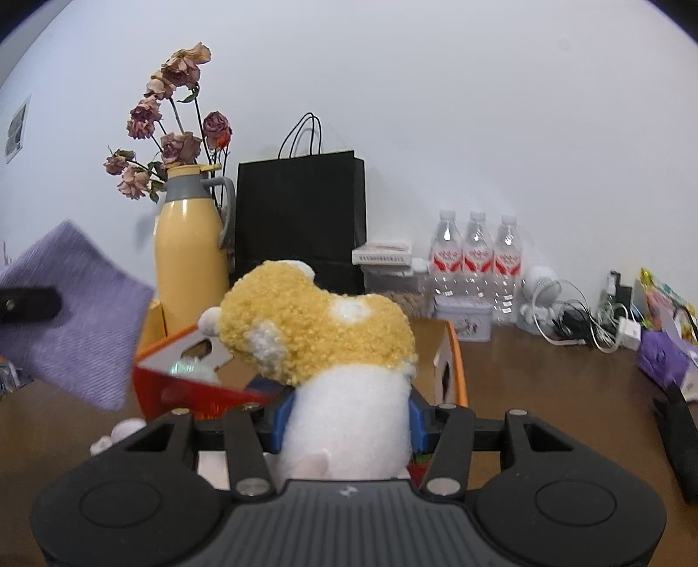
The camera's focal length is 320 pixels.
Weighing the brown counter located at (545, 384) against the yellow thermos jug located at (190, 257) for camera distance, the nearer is the brown counter.
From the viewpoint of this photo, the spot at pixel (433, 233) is 25 inches away.
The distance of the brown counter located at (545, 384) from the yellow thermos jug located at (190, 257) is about 23 inches.
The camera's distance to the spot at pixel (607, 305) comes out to 21 inches.
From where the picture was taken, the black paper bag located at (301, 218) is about 23 inches away.
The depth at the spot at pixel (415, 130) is 23 inches.
